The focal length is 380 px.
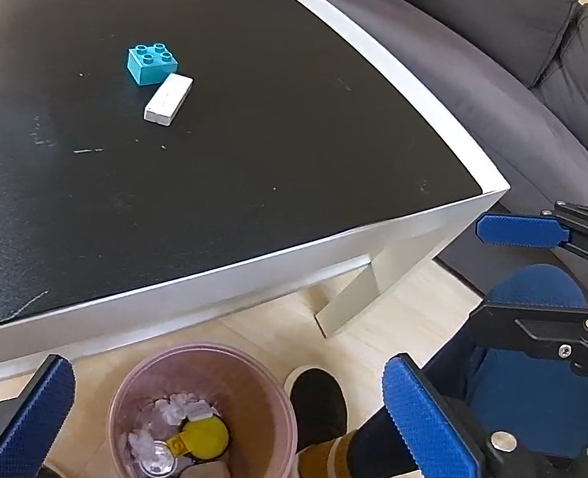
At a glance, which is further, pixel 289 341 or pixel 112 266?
pixel 289 341

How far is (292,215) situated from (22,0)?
413 millimetres

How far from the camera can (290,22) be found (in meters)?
0.45

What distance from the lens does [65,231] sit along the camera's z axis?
0.18 m

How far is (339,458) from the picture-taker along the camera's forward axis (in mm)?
449

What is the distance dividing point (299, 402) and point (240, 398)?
130mm

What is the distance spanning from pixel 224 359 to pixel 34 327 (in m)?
0.31

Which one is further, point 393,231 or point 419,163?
point 419,163

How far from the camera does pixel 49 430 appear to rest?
77 mm

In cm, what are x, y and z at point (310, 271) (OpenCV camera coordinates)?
(1.2, 2.3, 27.4)

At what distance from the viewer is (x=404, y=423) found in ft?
0.32

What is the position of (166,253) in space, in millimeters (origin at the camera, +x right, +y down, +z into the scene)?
(-67, 8, 195)

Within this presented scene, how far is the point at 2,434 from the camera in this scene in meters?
0.06

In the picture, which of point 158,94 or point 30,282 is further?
point 158,94

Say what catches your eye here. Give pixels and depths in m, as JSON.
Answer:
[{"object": "flat white rectangular strip", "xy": [169, 98], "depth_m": 0.255}, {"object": "teal toy brick", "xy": [151, 64], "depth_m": 0.259}, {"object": "counter", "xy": [125, 295], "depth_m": 0.174}]

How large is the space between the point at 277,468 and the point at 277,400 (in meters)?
0.08

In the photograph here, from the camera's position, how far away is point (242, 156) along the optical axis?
26.0 cm

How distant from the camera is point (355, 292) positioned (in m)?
0.63
